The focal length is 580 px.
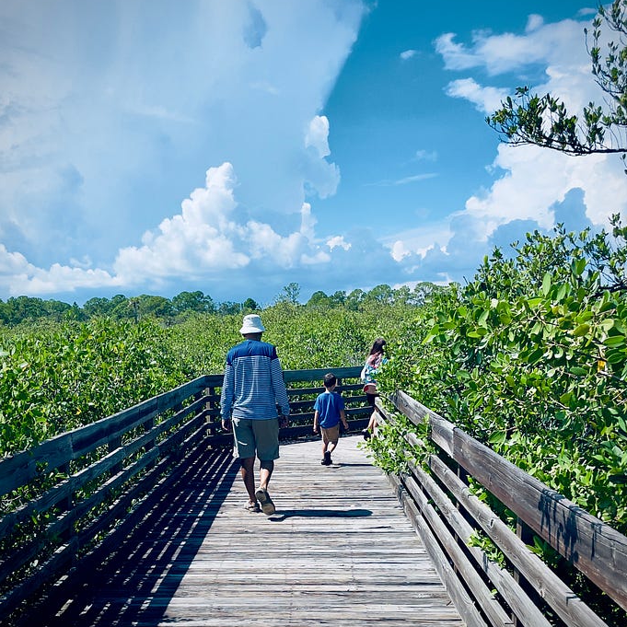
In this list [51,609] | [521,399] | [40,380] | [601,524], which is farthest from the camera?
[40,380]

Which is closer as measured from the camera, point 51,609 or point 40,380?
point 51,609

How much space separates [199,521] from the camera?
20.0ft

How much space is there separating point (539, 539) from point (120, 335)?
532cm

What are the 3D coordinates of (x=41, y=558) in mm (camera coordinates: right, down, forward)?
(-1827, 1649, 3933)

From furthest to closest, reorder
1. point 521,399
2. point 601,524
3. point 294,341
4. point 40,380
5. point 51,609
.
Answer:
point 294,341 > point 40,380 > point 51,609 > point 521,399 > point 601,524

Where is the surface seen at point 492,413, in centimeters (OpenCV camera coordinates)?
(119, 67, 385)

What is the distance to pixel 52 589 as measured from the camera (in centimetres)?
396

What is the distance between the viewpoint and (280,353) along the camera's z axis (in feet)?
47.7

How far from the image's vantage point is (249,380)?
6.15 metres

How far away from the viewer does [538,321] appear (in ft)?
8.81

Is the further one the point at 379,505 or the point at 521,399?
the point at 379,505

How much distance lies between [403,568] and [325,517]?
144 cm

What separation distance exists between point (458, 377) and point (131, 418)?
323 cm

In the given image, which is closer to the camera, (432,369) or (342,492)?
(432,369)

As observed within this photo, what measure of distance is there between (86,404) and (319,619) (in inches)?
112

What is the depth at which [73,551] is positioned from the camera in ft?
14.0

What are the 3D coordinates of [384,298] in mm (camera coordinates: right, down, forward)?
(4698, -968, 38273)

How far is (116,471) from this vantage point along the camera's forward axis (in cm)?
561

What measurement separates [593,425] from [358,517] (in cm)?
397

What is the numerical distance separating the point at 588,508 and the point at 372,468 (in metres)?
5.77

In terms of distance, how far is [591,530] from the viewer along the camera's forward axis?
2.12m

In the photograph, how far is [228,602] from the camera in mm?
4276
